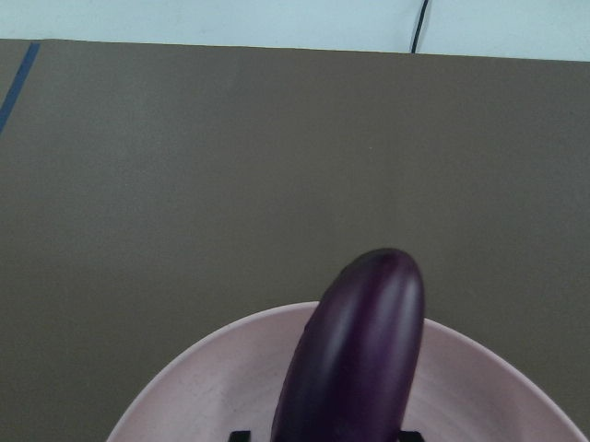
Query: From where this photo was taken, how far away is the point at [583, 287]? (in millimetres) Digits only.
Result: 216
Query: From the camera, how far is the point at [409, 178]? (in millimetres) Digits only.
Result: 253
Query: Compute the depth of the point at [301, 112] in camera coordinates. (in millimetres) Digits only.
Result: 282
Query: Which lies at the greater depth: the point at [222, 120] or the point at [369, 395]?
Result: point at [222, 120]
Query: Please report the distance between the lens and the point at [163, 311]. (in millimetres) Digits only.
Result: 247
